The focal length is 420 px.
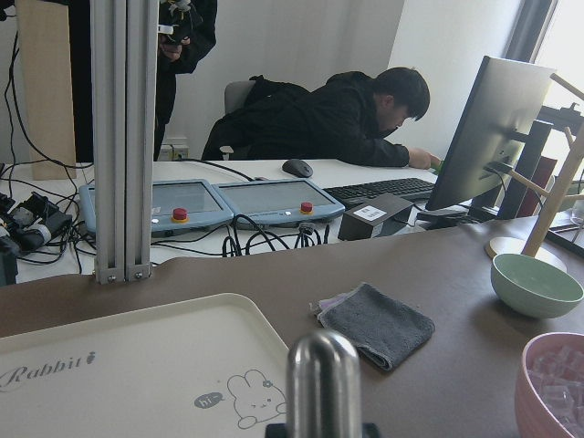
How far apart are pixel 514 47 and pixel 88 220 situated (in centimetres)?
249.7

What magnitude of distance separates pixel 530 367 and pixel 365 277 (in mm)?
275

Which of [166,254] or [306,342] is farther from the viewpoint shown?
[166,254]

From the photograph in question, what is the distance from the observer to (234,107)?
1998 mm

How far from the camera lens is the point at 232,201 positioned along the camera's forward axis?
3.368 feet

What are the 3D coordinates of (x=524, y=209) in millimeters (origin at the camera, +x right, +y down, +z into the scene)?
(629, -33, 1151)

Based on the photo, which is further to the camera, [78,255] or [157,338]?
[78,255]

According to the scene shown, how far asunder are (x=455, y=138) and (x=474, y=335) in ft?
1.359

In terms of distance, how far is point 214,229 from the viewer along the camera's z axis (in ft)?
3.032

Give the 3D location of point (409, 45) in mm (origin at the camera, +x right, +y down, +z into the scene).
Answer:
(568, -858, 2064)

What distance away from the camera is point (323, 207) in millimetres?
1066

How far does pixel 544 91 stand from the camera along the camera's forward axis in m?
1.039

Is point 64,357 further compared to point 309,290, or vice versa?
point 309,290

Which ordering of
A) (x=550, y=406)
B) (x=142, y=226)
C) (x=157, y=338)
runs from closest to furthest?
1. (x=550, y=406)
2. (x=157, y=338)
3. (x=142, y=226)

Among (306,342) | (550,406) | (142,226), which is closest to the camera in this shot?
(306,342)

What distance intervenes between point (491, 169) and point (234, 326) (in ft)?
2.607

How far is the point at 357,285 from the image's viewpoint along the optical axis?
650 millimetres

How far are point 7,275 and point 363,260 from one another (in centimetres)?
53.5

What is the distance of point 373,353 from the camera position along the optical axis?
19.79 inches

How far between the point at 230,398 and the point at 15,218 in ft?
1.972

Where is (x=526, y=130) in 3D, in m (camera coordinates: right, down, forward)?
(0.596, -0.230, 1.077)

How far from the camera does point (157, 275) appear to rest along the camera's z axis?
58.1 centimetres

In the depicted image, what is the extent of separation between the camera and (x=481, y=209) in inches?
49.51
